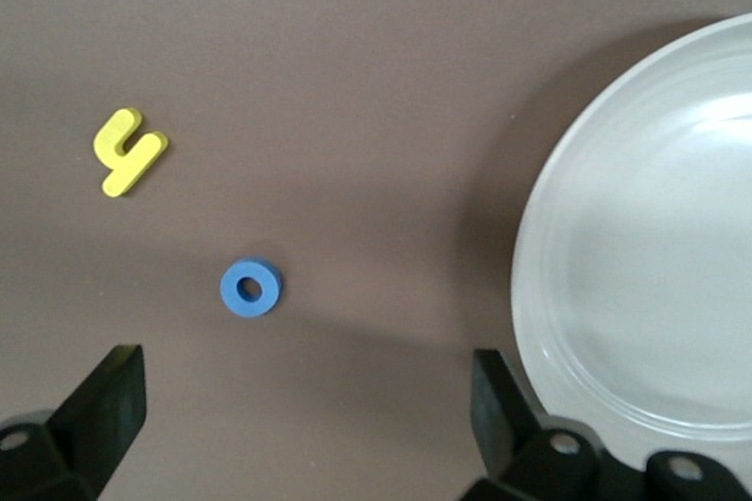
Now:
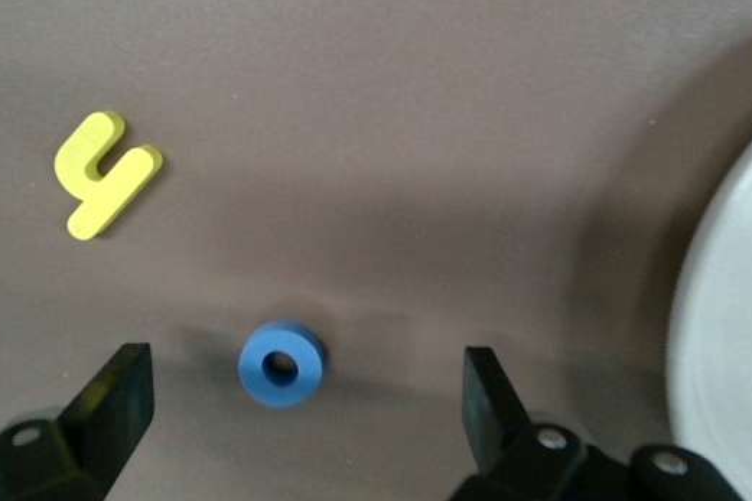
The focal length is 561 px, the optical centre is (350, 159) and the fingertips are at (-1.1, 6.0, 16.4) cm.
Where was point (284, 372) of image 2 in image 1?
[252, 292]
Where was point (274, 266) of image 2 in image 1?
[247, 217]
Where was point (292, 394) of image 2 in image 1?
[257, 308]
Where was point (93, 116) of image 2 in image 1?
[119, 111]
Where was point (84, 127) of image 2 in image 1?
[114, 119]
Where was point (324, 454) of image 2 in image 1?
[281, 353]
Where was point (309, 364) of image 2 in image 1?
[270, 288]
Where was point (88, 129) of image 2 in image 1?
[116, 120]
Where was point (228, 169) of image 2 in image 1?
[214, 149]
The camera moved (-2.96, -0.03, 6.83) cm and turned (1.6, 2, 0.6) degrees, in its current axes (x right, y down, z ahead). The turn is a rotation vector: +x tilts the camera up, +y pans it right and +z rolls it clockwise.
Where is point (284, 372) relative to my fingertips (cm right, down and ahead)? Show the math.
Same point in image 1: (252, 292)
Lens distortion: small
With the camera's turn undone = (252, 292) rotated by (-1.6, -2, -0.6) degrees = (232, 311)
Shift in y = 311 − 372 = -61 px
Pixels from centre = 311 − 159 = 152 px
Depth = (focal length × move down − pixels from centre × move ahead) / shift = (561 × (-0.03) − 152 × 6.83) / (-61) = (-16.83 − 1038.16) / (-61) = -1054.99 / (-61) = 17.3 cm
Right of the camera = (x − centre x) × depth / focal length = (284 − 350) × 17.3 / 561 = -2.0 cm
Down from the camera = (y − centre y) × depth / focal length = (372 − 159) × 17.3 / 561 = 6.6 cm
Offset = (right, down, depth) − fingertips = (-2.0, 6.6, 17.3) − (-1.1, 6.0, 16.4) = (-0.9, 0.6, 0.9) cm
Would closing now pinch that exact spot? maybe
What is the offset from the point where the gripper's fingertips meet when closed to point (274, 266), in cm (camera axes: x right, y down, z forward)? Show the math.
Same point in image 1: (247, 217)
Lens distortion: small
With the camera's turn undone = (247, 217) rotated by (-1.6, -2, -0.6) degrees = (227, 235)
Shift in x = 227 − 274 = -47 px
Pixels from centre = 227 − 350 = -123 px
Depth = (focal length × move right − pixels from centre × move ahead) / shift = (561 × (-2.96) − (-123) × 6.83) / (-47) = (-1660.56 − (-840.09)) / (-47) = -820.47 / (-47) = 17.5 cm
Right of the camera = (x − centre x) × depth / focal length = (274 − 350) × 17.5 / 561 = -2.4 cm
Down from the camera = (y − centre y) × depth / focal length = (266 − 159) × 17.5 / 561 = 3.3 cm
Offset = (right, down, depth) − fingertips = (-2.4, 3.3, 17.5) − (-1.1, 6.0, 16.4) = (-1.3, -2.7, 1.1) cm
Would closing now pinch that exact spot? no
